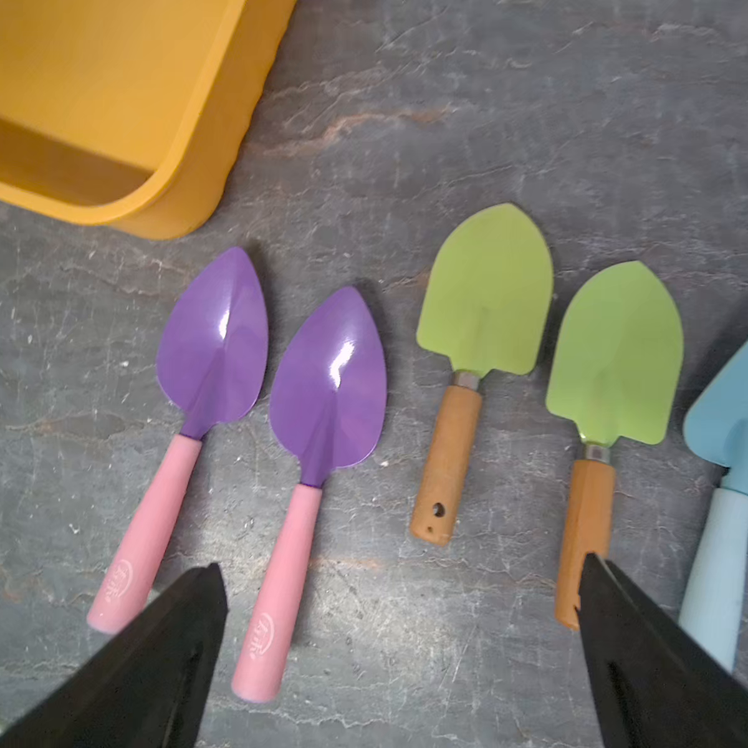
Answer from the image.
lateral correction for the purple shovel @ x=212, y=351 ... 11.7 centimeters left.
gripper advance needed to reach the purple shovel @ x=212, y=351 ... 17.8 centimeters.
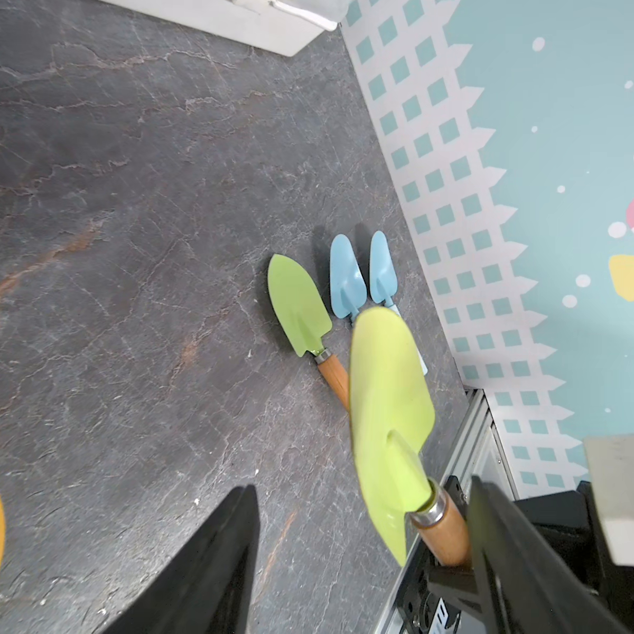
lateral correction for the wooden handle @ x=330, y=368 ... 2.9 centimeters left.
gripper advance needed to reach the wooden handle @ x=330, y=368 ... 24.4 centimeters.
